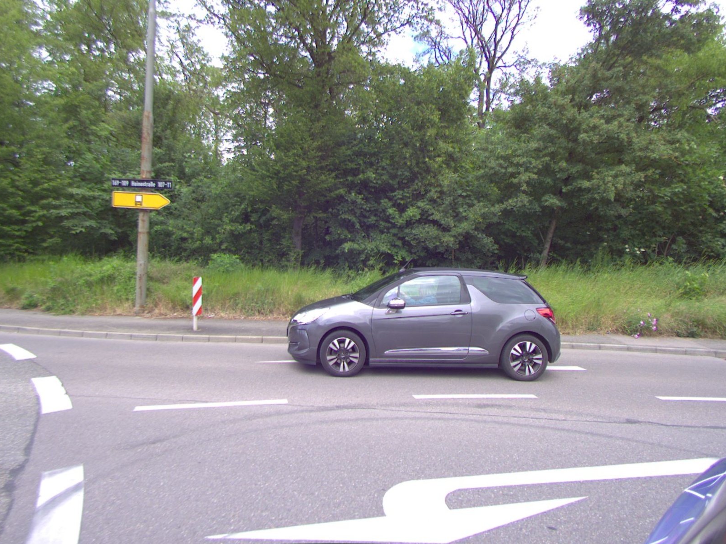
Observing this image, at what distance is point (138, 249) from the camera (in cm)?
1500

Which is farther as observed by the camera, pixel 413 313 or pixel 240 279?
pixel 240 279

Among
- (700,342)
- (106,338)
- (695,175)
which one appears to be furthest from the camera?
(695,175)

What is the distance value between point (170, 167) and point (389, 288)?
14581mm

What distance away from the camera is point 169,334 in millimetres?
8347

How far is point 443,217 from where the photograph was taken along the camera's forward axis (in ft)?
44.2

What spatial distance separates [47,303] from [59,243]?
719 centimetres

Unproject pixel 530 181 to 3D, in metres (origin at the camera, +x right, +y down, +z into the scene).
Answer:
(4.73, -2.49, 13.05)

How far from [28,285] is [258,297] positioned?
20.9 ft

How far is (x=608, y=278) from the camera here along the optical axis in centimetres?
1048

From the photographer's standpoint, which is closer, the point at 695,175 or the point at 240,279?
the point at 240,279

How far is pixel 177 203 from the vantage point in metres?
15.4

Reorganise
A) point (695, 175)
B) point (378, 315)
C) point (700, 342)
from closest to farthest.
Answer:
point (378, 315), point (700, 342), point (695, 175)

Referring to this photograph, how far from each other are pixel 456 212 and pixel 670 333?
254 inches

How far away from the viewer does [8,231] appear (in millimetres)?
13343

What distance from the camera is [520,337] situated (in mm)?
6141

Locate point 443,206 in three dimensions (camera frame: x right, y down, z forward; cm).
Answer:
(238, -189, 1358)

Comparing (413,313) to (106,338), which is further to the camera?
(106,338)

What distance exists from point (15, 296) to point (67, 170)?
512 cm

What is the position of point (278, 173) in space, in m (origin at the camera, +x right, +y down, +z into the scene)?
(-2.52, -2.83, 13.22)

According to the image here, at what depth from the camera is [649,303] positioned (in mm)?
10704

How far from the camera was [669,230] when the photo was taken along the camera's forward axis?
1359 centimetres

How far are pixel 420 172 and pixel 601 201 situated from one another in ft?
16.8
